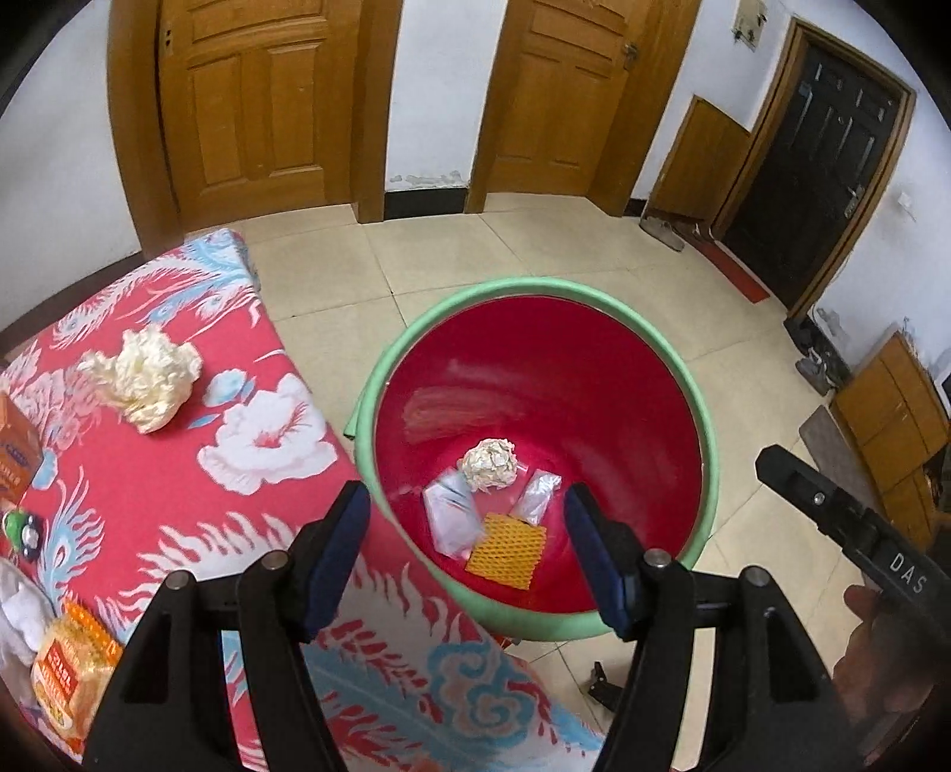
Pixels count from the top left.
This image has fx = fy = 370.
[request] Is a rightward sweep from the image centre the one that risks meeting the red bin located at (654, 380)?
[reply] yes
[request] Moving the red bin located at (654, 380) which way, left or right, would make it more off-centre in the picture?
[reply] right
